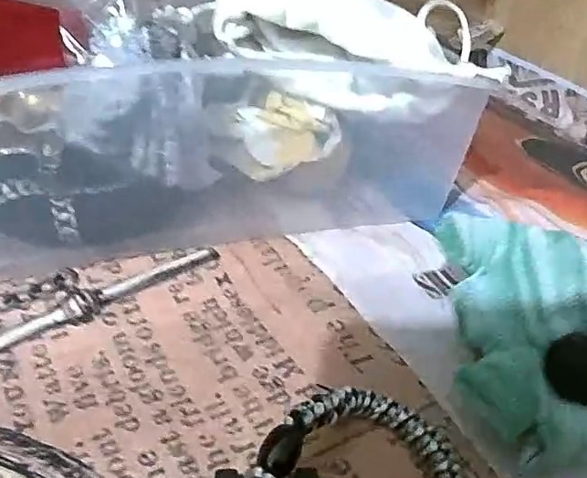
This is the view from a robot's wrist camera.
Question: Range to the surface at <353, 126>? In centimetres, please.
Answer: About 20.2 cm.

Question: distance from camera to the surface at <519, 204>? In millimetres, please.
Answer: Around 284 mm.

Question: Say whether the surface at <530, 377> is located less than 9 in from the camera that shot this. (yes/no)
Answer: Yes

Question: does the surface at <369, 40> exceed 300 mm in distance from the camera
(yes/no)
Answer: No

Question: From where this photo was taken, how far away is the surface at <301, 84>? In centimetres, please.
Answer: Roughly 18.0 cm.

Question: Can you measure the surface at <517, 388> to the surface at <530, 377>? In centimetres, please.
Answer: roughly 0.5 cm

